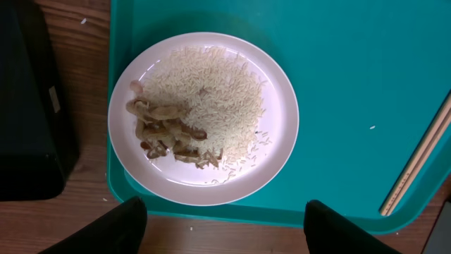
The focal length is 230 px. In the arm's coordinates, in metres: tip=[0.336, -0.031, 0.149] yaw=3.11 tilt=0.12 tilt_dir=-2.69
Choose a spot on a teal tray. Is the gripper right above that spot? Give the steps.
Teal tray: pixel (361, 51)
Where the gripper would land: (210, 107)
Error right in the picture ≈ 0.152 m
Error up in the picture ≈ 0.051 m
Picture right, in the arm's axes = (cos(yaw), sin(yaw)) = (cos(3.11), sin(3.11)) = (-1.000, 0.032)
Picture up, in the arm's axes = (-sin(yaw), cos(yaw)) = (-0.032, -1.000)
Move = error right × picture right + error up × picture up = 0.152 × (-1.000, 0.032) + 0.051 × (-0.032, -1.000) = (-0.154, -0.046) m
Target = tip + move = (0.336, -0.031) + (-0.154, -0.046) = (0.182, -0.077) m
Length of the move = √((-0.154)² + (-0.046)²) = 0.161 m
Lined up (within 0.02 m)? 0.161 ≥ 0.02, so no
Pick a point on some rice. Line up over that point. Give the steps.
Rice: pixel (202, 81)
Where the gripper would land: (210, 107)
Error right in the picture ≈ -0.007 m
Error up in the picture ≈ 0.025 m
Picture right, in the arm's axes = (cos(yaw), sin(yaw)) = (cos(3.11), sin(3.11)) = (-1.000, 0.032)
Picture up, in the arm's axes = (-sin(yaw), cos(yaw)) = (-0.032, -1.000)
Move = error right × picture right + error up × picture up = -0.007 × (-1.000, 0.032) + 0.025 × (-0.032, -1.000) = (0.006, -0.025) m
Target = tip + move = (0.336, -0.031) + (0.006, -0.025) = (0.342, -0.056) m
Length of the move = √(0.006² + (-0.025)²) = 0.026 m
Lined up already (within 0.02 m)? 0.026 ≥ 0.02, so no
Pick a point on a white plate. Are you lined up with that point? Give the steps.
White plate: pixel (184, 183)
Where the gripper would land: (210, 107)
Error right in the picture ≈ -0.031 m
Error up in the picture ≈ -0.095 m
Picture right, in the arm's axes = (cos(yaw), sin(yaw)) = (cos(3.11), sin(3.11)) = (-1.000, 0.032)
Picture up, in the arm's axes = (-sin(yaw), cos(yaw)) = (-0.032, -1.000)
Move = error right × picture right + error up × picture up = -0.031 × (-1.000, 0.032) + (-0.095) × (-0.032, -1.000) = (0.034, 0.094) m
Target = tip + move = (0.336, -0.031) + (0.034, 0.094) = (0.370, 0.063) m
Length of the move = √(0.034² + 0.094²) = 0.100 m
Lined up (within 0.02 m)? 0.100 ≥ 0.02, so no
